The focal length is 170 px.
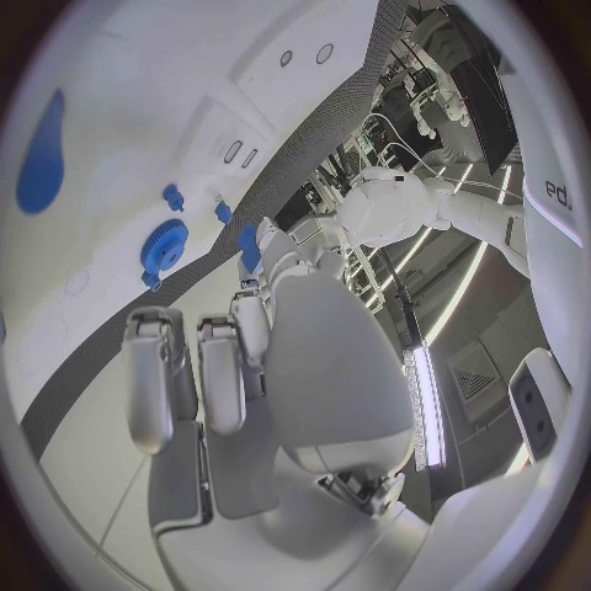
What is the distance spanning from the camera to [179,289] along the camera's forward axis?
327 millimetres

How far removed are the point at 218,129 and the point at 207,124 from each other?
0.042 ft

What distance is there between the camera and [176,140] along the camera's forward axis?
0.272 feet

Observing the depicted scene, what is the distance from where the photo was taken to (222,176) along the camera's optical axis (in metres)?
0.169

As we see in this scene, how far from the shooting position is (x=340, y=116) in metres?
0.281

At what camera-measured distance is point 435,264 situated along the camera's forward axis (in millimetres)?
2746

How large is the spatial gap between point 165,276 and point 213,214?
110mm

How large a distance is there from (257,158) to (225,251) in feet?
1.025

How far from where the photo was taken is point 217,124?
0.097m

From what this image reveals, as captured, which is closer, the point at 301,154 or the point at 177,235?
the point at 177,235

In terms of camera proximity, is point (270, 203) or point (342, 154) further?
point (342, 154)

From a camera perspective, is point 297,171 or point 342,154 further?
point 342,154

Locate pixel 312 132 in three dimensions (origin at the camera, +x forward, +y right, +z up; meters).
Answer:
(0.263, 0.043, 0.254)

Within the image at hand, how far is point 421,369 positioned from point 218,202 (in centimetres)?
73.2

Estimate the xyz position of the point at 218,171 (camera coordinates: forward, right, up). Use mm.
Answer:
(147, -75, 104)

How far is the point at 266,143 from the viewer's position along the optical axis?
0.174 meters

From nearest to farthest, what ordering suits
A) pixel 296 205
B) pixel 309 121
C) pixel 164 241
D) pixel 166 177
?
pixel 166 177
pixel 164 241
pixel 309 121
pixel 296 205

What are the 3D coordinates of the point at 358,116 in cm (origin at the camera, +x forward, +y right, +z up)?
(35.3, 20.2, 42.0)

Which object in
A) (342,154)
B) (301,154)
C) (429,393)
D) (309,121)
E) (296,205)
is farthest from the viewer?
(296,205)

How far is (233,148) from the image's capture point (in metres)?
0.135

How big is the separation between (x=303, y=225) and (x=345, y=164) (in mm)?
575

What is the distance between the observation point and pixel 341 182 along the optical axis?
661 millimetres

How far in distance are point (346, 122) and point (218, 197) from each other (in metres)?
0.397
